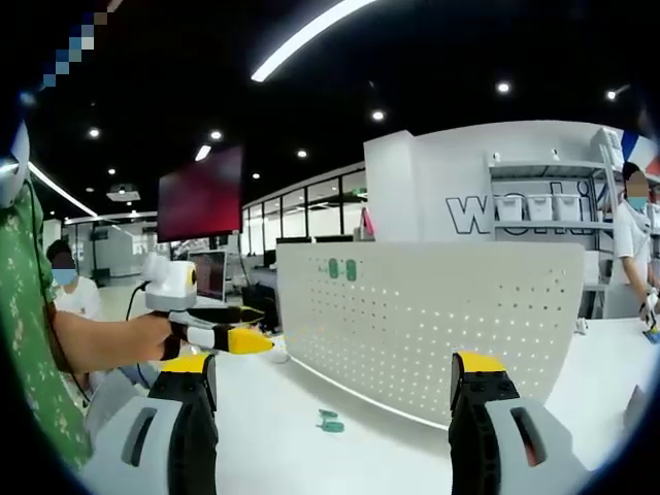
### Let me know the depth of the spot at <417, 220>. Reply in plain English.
About 2.50 m from the camera.

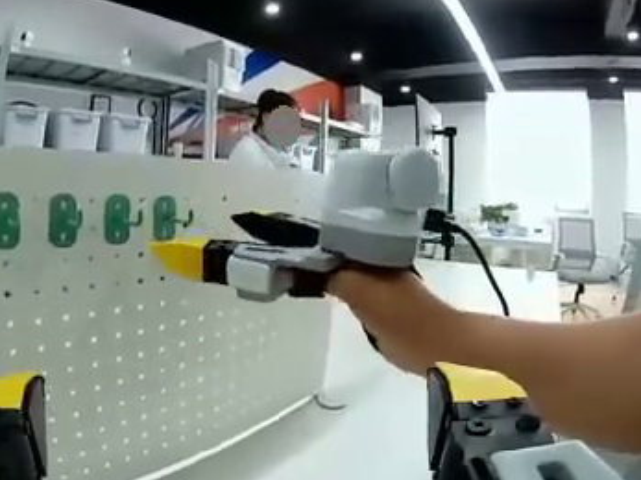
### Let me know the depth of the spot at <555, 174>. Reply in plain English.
About 4.87 m from the camera.

